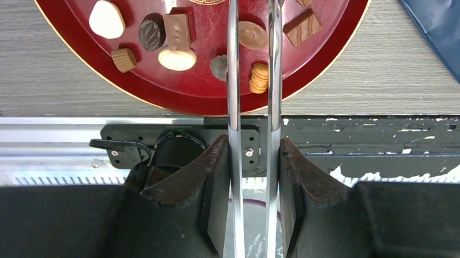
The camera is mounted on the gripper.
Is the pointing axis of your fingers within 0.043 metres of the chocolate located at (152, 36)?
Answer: No
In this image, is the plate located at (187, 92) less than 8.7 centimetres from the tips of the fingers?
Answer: No
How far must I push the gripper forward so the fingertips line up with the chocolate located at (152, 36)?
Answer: 141 millimetres
